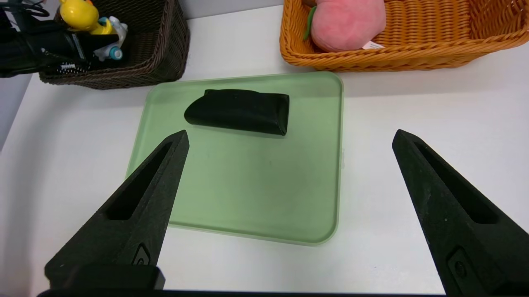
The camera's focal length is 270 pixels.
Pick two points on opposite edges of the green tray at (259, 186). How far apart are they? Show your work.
Actual span ~ 27.2 cm
Edges: (230, 233), (239, 77)
Span in pixels = sqrt((239 - 230)**2 + (233 - 77)**2) = 156 px
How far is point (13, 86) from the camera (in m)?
0.681
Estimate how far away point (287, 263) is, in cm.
37.3
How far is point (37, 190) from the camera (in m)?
0.570
